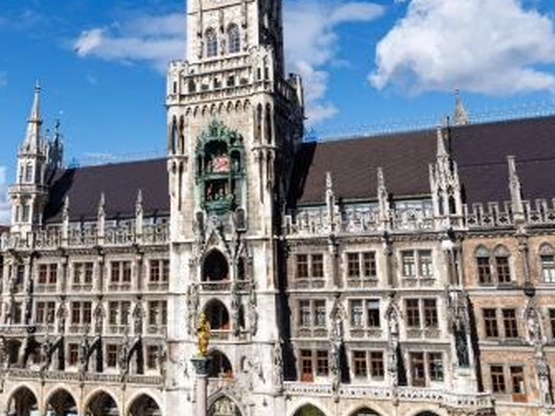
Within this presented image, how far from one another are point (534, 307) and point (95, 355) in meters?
33.5

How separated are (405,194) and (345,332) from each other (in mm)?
10652

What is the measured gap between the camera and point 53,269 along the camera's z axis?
5687cm

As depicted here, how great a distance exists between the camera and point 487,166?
4807 centimetres

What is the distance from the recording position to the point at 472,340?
44.1 m

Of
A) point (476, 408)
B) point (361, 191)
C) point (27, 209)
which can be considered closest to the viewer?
point (476, 408)

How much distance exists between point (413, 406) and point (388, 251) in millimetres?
9932

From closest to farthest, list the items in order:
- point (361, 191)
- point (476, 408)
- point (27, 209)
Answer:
point (476, 408)
point (361, 191)
point (27, 209)

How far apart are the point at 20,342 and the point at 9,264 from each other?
7.05m

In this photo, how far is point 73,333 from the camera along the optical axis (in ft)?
181

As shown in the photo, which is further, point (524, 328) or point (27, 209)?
point (27, 209)

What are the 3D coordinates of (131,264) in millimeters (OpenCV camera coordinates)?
(-12410, 4577, 54063)

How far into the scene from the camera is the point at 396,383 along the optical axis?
44736mm

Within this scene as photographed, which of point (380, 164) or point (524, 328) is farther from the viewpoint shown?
point (380, 164)

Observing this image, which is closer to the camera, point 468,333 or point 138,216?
point 468,333

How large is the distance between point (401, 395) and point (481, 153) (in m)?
18.4

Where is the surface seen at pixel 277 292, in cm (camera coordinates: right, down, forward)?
(-17, 589, 4775)

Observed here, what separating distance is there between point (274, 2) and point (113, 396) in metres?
36.3

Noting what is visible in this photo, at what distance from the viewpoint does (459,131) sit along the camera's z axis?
52273mm

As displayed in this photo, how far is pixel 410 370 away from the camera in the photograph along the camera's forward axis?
4530 cm

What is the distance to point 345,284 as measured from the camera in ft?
155

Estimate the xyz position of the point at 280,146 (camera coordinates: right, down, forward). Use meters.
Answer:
(0.14, -5.07, 51.46)

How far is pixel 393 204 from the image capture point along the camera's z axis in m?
47.9
